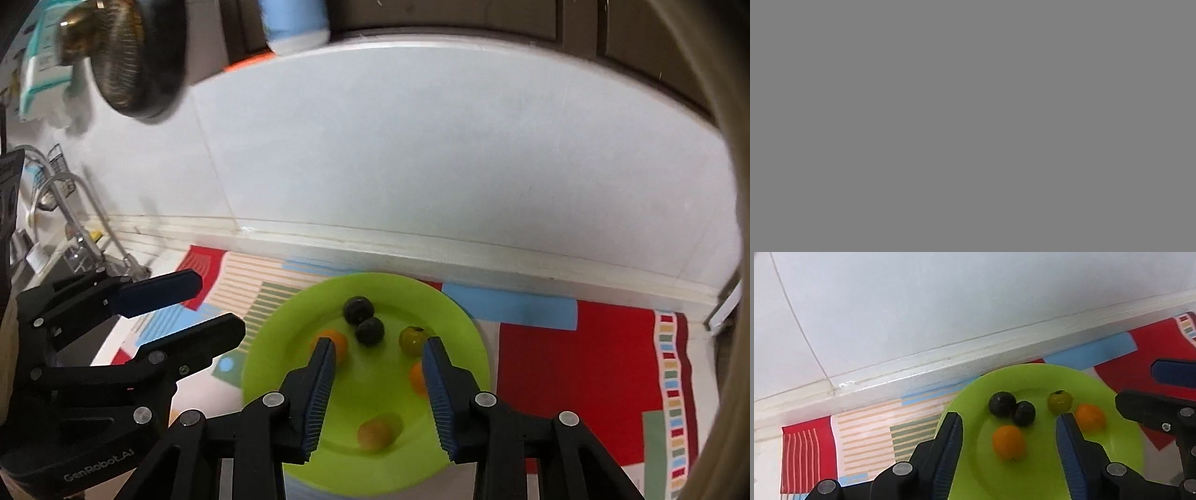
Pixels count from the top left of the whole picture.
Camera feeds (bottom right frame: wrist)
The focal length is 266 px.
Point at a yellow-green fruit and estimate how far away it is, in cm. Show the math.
Position in the image: (1060, 401)
Opposite edges: (1047, 406), (1073, 398)
Size in the image = √((1073 − 1047)² + (406 − 398)²) = 27 px
Physical size ≈ 3.0 cm
Depth = focal length × physical size ÷ size in the image = 266 × 3.0 ÷ 27 = 29.6 cm
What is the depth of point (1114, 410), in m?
0.285
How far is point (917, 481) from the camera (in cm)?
7.4
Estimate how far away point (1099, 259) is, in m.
0.312
